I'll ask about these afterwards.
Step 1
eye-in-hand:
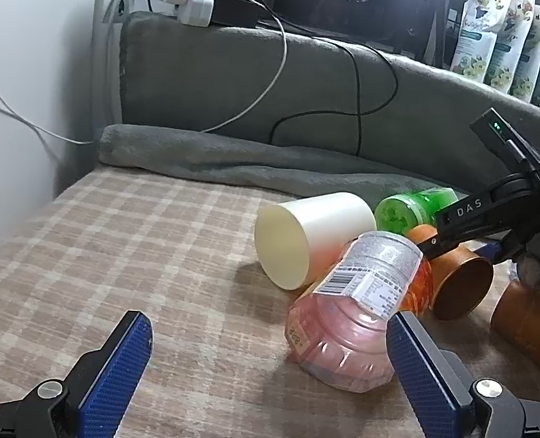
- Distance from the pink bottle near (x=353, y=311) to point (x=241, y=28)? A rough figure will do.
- Estimated: 392 mm.
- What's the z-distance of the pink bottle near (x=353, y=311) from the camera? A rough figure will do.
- Estimated at 197 mm.
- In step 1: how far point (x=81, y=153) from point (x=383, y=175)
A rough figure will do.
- Close to 443 mm.
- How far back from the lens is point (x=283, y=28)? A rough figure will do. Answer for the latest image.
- It's 444 mm away.
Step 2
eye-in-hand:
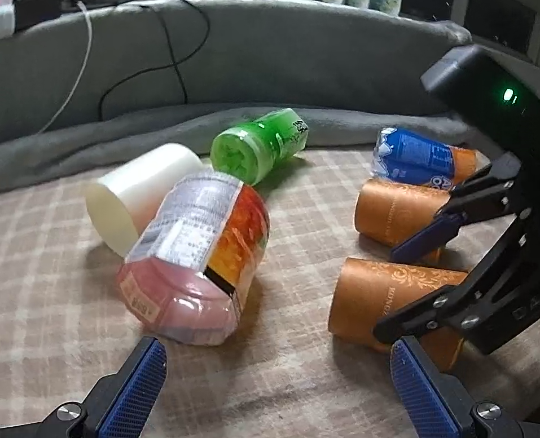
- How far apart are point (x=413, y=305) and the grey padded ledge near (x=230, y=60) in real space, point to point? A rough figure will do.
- About 389 mm, straight-line.
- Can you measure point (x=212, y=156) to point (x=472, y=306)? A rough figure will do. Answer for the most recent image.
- Approximately 305 mm.
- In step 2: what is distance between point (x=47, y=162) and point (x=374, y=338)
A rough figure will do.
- Looks like 415 mm.
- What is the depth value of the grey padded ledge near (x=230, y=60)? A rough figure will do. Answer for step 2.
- The grey padded ledge near (x=230, y=60) sits about 427 mm away.
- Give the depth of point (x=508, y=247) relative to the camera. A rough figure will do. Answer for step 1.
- The camera is 279 mm from point (x=508, y=247).
